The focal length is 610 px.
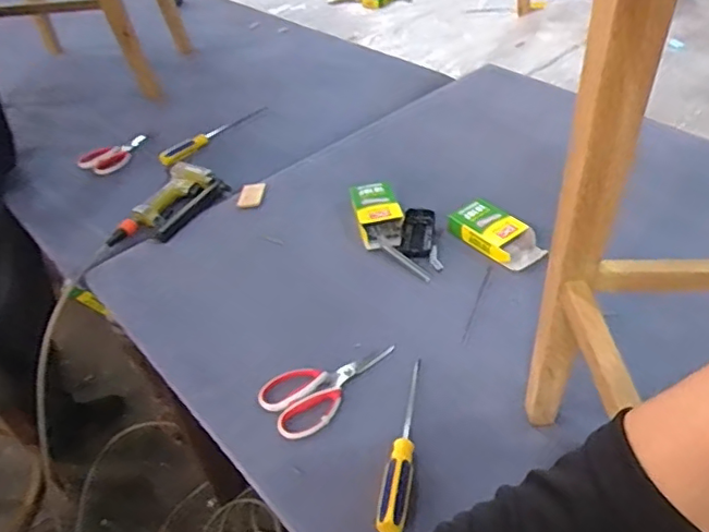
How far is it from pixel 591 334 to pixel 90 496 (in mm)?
1571

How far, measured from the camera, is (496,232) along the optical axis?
100.8 cm

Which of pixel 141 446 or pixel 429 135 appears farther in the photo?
pixel 141 446

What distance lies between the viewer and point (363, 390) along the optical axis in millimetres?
819

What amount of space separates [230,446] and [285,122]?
0.942 m

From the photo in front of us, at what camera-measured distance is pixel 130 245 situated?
1.147 meters

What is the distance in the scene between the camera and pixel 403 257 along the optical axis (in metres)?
1.023

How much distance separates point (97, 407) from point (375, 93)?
50.47 inches

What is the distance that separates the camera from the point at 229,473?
1.685 m

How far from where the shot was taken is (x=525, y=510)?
0.247 meters

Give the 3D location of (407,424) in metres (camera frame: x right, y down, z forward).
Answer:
(0.067, 0.198, 0.762)

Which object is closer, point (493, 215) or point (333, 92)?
point (493, 215)

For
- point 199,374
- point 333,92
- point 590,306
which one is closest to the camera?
point 590,306

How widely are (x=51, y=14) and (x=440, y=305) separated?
140.2cm

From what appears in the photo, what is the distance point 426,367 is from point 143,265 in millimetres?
630

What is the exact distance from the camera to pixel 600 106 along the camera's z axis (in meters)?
0.461

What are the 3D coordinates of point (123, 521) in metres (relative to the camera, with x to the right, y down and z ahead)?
(-0.641, 0.709, 1.693)

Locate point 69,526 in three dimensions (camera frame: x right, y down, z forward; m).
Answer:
(-0.779, 0.709, 1.665)

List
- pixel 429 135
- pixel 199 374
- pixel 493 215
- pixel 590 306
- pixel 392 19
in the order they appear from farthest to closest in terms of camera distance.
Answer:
pixel 392 19 → pixel 429 135 → pixel 493 215 → pixel 199 374 → pixel 590 306

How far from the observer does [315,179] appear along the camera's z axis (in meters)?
1.185

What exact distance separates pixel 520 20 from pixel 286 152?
1170 millimetres

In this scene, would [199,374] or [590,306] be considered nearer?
[590,306]

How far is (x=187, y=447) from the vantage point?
1.683 m
